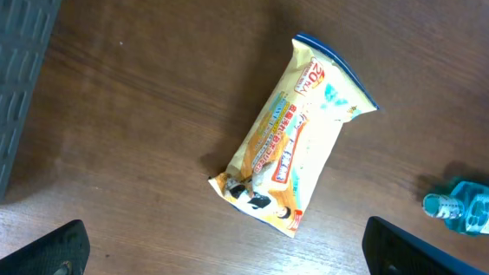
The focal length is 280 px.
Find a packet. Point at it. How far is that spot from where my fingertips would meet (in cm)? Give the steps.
Where the fingertips would meet: at (225, 234), depth ≈ 9.5 cm
Packet: at (320, 96), depth ≈ 30.8 cm
Ahead = object depth − fingertip depth = 30.8 − 9.5 = 21.3 cm
Right of the fingertips ≈ 10.2 cm
Down from the fingertips ≈ -7.5 cm
Distance = √(ahead² + right² + down²) = √(21.3² + 10.2² + (-7.5)²) = 24.8 cm
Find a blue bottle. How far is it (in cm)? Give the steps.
Location: (471, 208)
Edges: (463, 181), (463, 233)
Apparent size = 233 − 181 = 52 px
Real size ≈ 7.0 cm
Distance = focal length × real size ÷ apparent size = 280 × 7.0 ÷ 52 = 37.7 cm
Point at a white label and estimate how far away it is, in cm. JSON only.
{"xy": [488, 229], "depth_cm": 37.2}
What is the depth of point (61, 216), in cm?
32.2
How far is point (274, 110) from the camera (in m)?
0.305
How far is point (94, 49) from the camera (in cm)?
30.0
